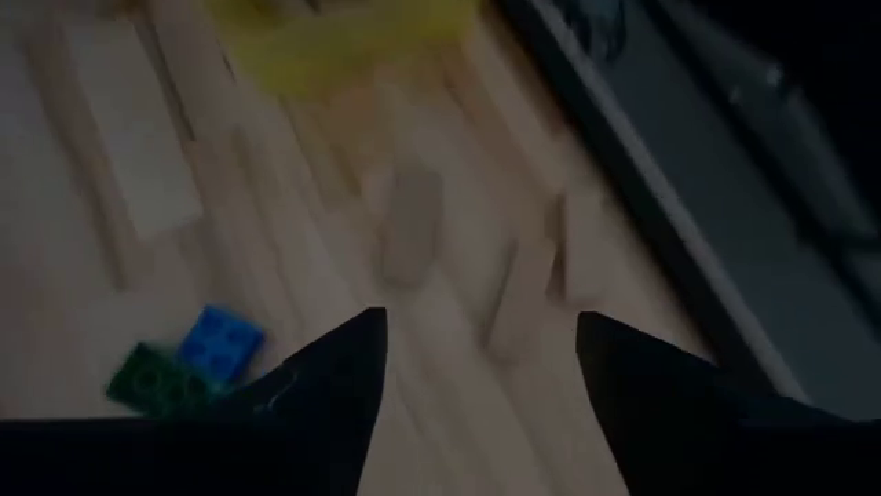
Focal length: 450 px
To stop the small green studded brick located at (x=154, y=386) from being pushed sideways into the block located at (x=417, y=192), which side of the small green studded brick located at (x=154, y=386) should a stopper go on, left or right, as the camera sees it?

Right.

To carry the small green studded brick located at (x=154, y=386) over to the block located at (x=417, y=192), should the arm head toward the right side of the frame?

Yes.

Sweeping upward from the bottom border of the picture, would the block located at (x=417, y=192) be reached after the small green studded brick located at (x=154, y=386)?

Yes.

If y coordinates were measured upward from the bottom edge of the photo, which of the block located at (x=417, y=192) or the small green studded brick located at (x=154, y=386) would have the smaller y?

The small green studded brick.

Sliding the small blue brick located at (x=222, y=343) straight sideways out of the frame, which way is the shorter trip, right or left?

Left.

